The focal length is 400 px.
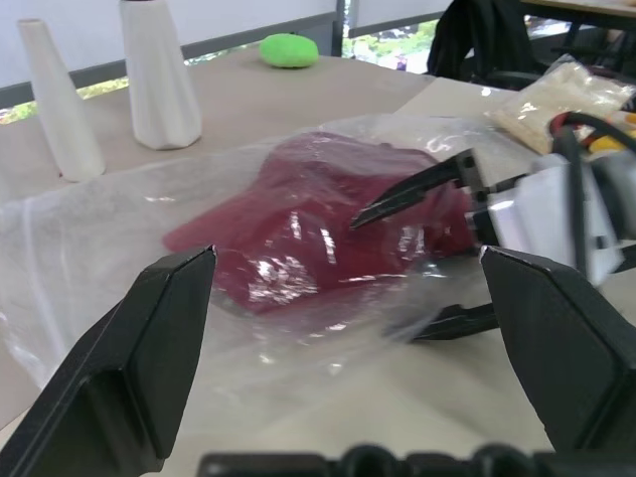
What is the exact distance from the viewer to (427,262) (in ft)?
0.825

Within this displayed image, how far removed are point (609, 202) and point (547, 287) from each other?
0.144m

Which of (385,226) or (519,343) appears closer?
(519,343)

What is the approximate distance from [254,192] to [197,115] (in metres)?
0.197

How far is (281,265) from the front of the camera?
22.5 centimetres

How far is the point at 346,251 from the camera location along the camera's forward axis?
23.6 cm

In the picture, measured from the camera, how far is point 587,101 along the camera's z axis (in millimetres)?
423

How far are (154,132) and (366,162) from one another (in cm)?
23.5

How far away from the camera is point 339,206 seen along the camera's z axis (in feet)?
0.810

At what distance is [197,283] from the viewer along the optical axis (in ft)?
0.289

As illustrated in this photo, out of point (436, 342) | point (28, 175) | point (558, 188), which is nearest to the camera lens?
point (558, 188)

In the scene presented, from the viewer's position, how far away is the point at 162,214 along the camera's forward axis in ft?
1.027

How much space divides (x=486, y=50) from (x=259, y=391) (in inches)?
49.69

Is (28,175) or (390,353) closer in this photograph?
(390,353)

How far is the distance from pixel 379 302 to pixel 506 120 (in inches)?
12.09

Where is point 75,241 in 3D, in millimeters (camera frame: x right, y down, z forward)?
(-174, 2, 283)

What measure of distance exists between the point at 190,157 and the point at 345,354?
0.909 ft

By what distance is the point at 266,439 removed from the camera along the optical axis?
0.173 metres

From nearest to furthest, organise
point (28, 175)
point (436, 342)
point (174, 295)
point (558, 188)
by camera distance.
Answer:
1. point (174, 295)
2. point (558, 188)
3. point (436, 342)
4. point (28, 175)

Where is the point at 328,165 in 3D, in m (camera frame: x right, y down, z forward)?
(0.007, -0.052, 0.285)

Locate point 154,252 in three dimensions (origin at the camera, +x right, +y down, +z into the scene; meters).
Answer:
(-0.113, 0.009, 0.273)

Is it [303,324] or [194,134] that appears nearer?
[303,324]

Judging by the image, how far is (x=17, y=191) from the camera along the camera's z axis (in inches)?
13.34
